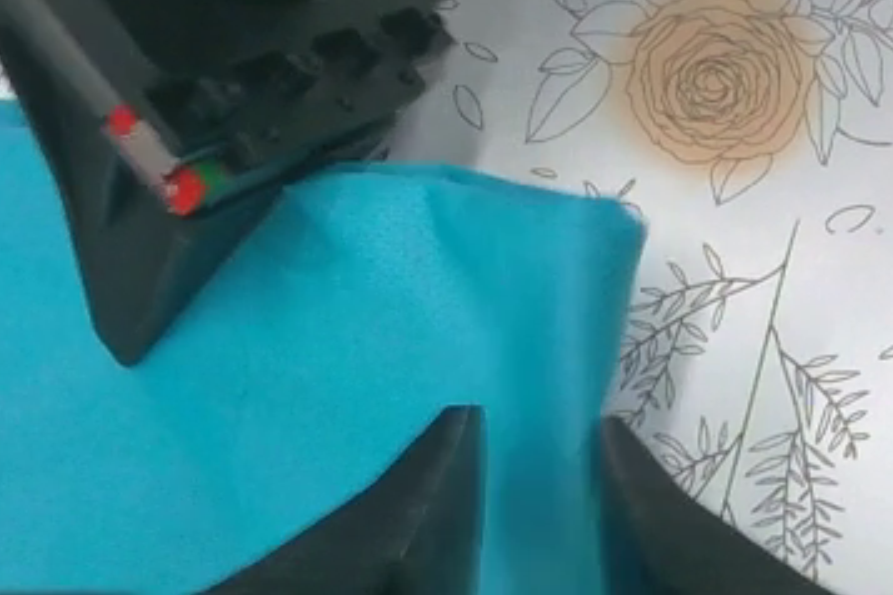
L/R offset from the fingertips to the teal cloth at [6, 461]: left: 124 millimetres
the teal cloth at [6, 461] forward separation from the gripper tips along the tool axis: 37 millimetres
